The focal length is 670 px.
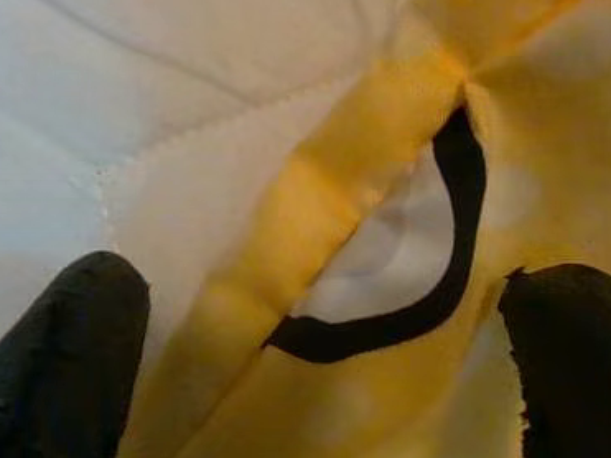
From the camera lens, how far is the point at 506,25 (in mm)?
112

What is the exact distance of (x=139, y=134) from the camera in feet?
0.370

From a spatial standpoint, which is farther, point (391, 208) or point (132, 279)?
point (391, 208)

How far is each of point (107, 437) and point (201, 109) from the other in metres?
0.061

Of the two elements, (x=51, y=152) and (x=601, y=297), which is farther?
(x=51, y=152)

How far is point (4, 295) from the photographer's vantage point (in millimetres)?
102

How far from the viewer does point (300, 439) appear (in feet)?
0.359

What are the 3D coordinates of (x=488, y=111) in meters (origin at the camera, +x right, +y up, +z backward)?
(0.030, 0.019, -0.113)

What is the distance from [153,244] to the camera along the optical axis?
0.111m

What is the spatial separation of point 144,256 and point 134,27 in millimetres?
39

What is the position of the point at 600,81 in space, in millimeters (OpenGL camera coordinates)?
(46, 23, -108)

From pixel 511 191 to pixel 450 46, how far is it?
0.088ft

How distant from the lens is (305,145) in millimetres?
119

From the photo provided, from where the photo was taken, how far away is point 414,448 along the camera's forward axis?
11.4cm

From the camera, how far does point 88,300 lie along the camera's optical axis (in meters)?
0.082

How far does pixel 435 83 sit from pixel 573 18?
0.023m

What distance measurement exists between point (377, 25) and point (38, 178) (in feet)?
0.212

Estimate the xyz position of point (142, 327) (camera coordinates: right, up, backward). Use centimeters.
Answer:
(-2.2, -1.4, -9.1)

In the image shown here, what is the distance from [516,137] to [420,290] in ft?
0.098

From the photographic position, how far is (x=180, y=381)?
0.106 m

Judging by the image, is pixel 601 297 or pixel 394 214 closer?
pixel 601 297
